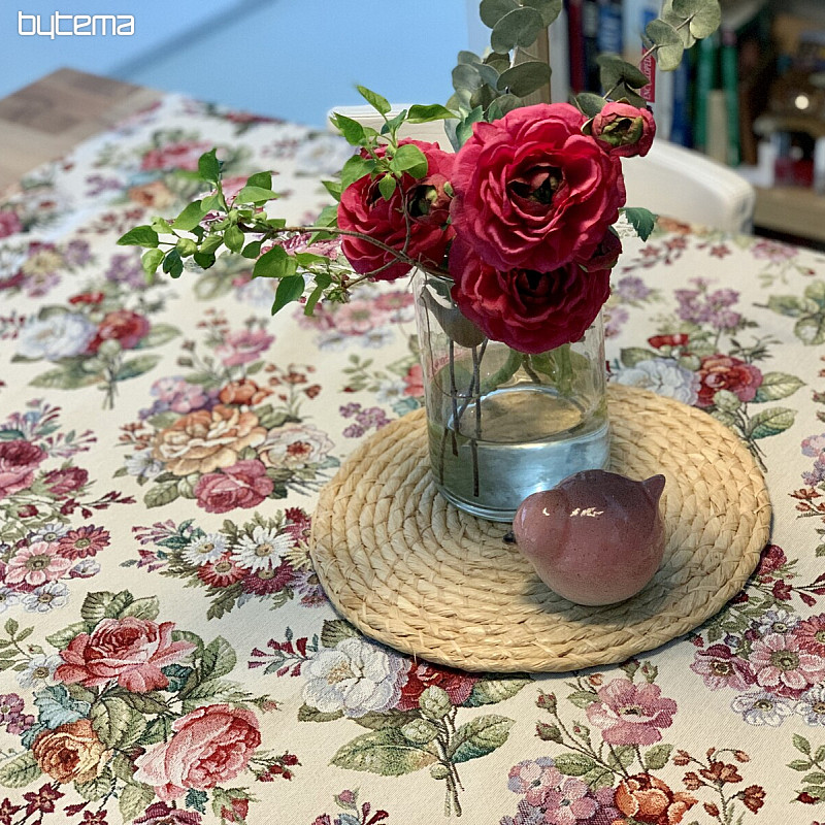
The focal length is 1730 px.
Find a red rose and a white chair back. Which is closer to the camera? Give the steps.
Red rose: pixel (535, 190), depth ≈ 96.0 cm
White chair back: pixel (644, 177), depth ≈ 160.5 cm
Depths: 96.0 < 160.5
Closer to the camera: red rose
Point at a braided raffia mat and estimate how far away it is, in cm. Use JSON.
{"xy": [491, 581], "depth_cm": 113.4}
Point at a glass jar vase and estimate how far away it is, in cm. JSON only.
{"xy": [506, 407], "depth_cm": 114.1}
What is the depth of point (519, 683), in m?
1.074
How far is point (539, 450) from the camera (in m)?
1.133
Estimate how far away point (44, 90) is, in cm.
192.6
